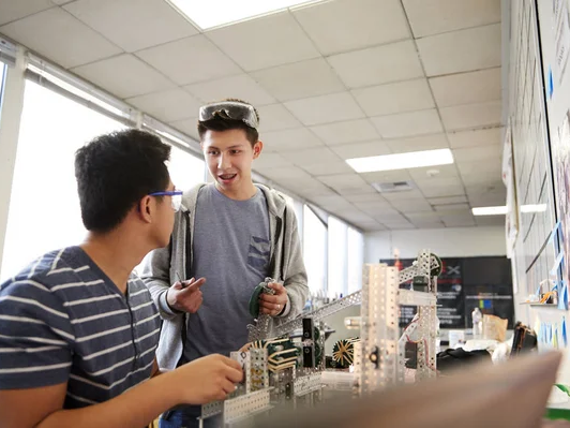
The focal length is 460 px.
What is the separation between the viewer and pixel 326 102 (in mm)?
4341

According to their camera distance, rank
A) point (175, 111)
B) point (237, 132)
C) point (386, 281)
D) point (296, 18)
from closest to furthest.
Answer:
1. point (386, 281)
2. point (237, 132)
3. point (296, 18)
4. point (175, 111)

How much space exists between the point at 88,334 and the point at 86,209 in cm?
30

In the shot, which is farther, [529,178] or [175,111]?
[175,111]

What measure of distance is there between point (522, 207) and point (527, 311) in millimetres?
727

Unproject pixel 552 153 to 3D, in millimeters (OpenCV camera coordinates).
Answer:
(827, -186, 1440)

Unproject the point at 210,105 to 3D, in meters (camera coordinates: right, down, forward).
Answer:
(-0.27, -0.39, 1.64)

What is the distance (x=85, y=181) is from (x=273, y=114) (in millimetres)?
3657

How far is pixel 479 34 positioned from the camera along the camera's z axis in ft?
10.7

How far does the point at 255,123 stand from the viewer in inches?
67.0

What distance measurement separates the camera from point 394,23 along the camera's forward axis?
312 cm

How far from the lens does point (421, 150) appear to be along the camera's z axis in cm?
564

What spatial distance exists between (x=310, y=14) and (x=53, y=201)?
2.48 meters

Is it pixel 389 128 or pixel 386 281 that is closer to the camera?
pixel 386 281

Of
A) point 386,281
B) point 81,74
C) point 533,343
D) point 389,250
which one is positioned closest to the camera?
point 386,281

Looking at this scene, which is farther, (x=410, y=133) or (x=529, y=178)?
(x=410, y=133)

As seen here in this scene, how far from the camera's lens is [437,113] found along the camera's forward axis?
180 inches

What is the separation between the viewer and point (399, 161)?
6.06 meters

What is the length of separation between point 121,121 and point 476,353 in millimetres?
3776

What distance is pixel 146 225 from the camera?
44.9 inches

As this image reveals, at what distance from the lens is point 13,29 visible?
3189 millimetres

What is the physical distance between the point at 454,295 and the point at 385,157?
5.86 meters

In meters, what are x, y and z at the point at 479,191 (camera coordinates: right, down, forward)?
(3.16, -0.37, 7.53)
